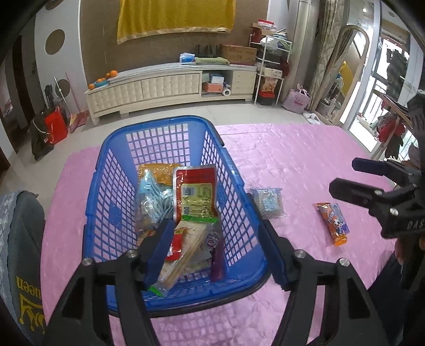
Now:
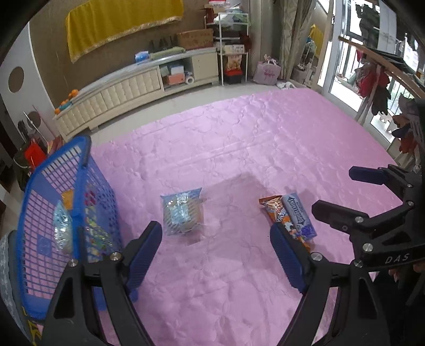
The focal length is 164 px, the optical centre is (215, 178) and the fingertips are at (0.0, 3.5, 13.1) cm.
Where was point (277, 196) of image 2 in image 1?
[327, 203]
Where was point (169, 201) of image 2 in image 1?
[261, 193]
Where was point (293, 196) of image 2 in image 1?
[336, 204]
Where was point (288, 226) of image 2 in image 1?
[336, 221]
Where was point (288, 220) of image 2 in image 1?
[336, 218]
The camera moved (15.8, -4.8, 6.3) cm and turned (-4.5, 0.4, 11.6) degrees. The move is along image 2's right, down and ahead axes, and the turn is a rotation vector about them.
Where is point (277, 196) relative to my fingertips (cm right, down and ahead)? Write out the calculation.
Same point in image 1: (327, 203)
Lens distortion: too large to triangulate
Estimated depth ~ 23.6 cm
Right of the camera ~ 9.4 cm
Down from the camera ~ 2.7 cm
From the fingertips = (right, down, depth) - fingertips = (9.4, 2.7, 23.6) - (0.0, 3.5, 13.1) = (9.4, -0.8, 10.5) cm
Is that point where the fingertips would close? no
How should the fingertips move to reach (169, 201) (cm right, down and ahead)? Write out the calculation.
Same point in image 1: (261, 193)
Lens distortion: small
Corrected for the turn = (261, 193) rotated by (4.5, -0.4, -11.6) degrees = (260, 171)
Disparity in x = 260 - 169 = 91 px
Pixels from centre = 260 - 215 = 45 px
Depth = (focal length * move right - pixels from centre * move ahead) / disparity = (164 * 15.8 - 45 * 6.3) / 91 = (2591.2 - 283.5) / 91 = 2307.7 / 91 = 25.4 cm
Right of the camera ~ -7.4 cm
Down from the camera ~ 3.7 cm
From the fingertips = (right, down, depth) - fingertips = (-7.4, 3.7, 25.4) - (0.0, 3.5, 13.1) = (-7.4, 0.2, 12.3) cm
Is that point where the fingertips would close? no
